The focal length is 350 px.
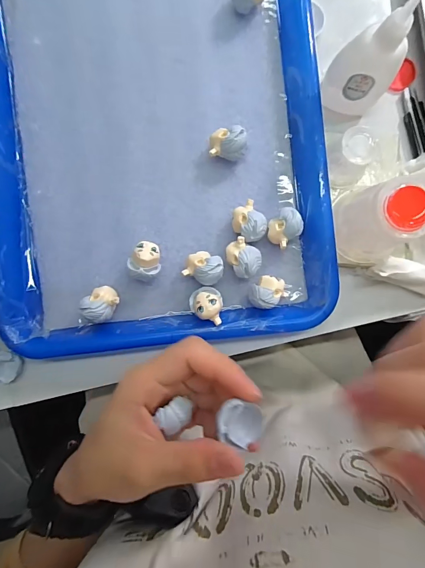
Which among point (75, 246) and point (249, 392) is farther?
point (75, 246)

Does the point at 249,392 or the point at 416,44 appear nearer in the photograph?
the point at 249,392

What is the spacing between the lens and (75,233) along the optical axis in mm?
265

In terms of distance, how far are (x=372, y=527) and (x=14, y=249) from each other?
0.956ft

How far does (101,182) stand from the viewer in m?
0.268

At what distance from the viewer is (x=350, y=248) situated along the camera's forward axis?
26.4 cm

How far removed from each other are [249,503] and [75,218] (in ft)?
0.755

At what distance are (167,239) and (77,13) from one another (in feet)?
0.613

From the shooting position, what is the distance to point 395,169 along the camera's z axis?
0.272 m

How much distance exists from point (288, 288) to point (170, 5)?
0.237 m

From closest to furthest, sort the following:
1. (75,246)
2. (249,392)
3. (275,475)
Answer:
(249,392), (275,475), (75,246)

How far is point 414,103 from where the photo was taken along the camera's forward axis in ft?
0.906

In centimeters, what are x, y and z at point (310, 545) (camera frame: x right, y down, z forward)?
(5.1, 13.5, 17.9)

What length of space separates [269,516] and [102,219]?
0.228 meters

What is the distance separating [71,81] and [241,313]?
0.727ft

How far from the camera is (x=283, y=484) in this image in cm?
21.7

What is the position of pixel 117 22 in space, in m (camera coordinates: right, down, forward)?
(-0.074, -0.203, 0.268)

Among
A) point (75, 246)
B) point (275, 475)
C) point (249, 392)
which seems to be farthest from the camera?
point (75, 246)

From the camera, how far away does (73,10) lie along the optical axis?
26.6 centimetres

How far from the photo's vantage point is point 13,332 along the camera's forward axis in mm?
248

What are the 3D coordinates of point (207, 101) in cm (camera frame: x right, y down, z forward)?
(-0.4, -14.2, 26.8)

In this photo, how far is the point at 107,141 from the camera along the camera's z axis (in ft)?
0.886

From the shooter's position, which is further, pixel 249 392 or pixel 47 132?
pixel 47 132
